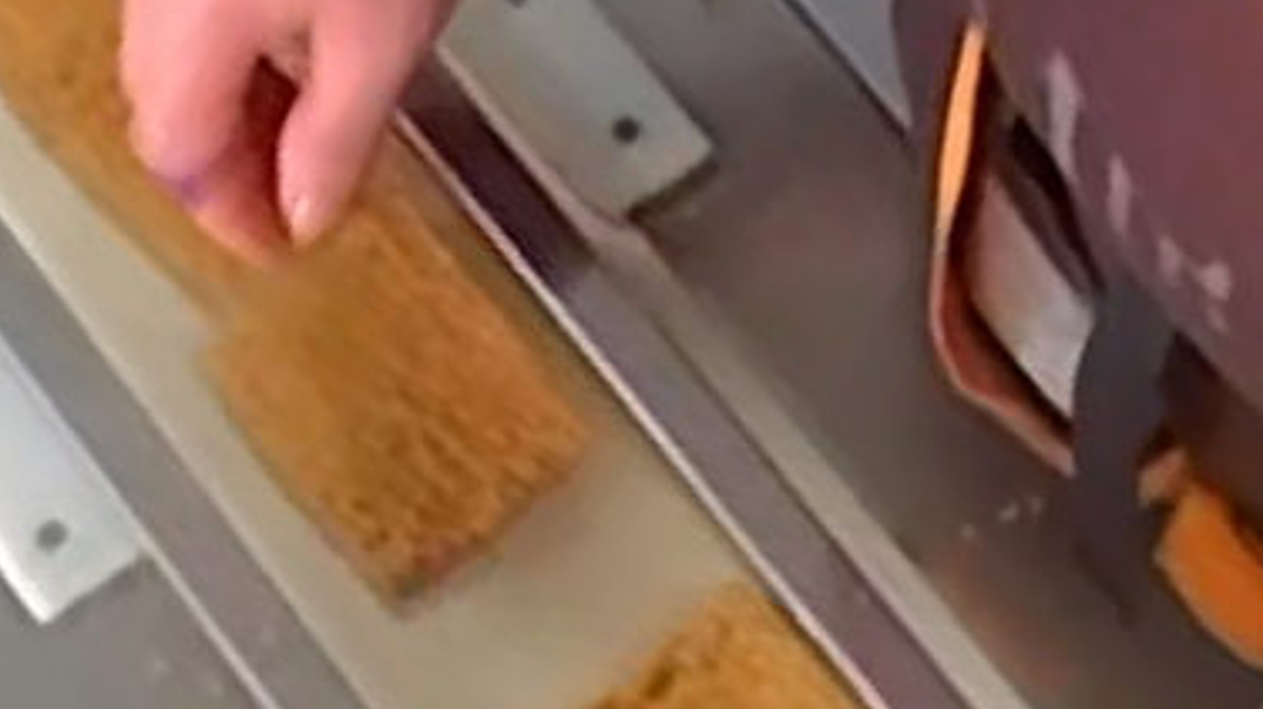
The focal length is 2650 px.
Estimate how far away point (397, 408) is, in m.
0.671
